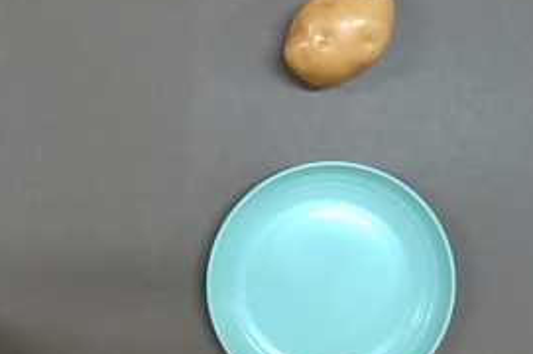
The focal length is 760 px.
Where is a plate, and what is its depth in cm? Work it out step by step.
Location: (331, 270)
Opposite edges: (207, 284), (455, 284)
Size in the image = 455 − 207 = 248 px
Real size ≈ 19.8 cm
Distance = focal length × real size ÷ size in the image = 760 × 19.8 ÷ 248 = 60.7 cm
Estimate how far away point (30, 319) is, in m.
0.633
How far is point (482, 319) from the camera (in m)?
0.631
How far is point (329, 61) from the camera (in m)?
0.563
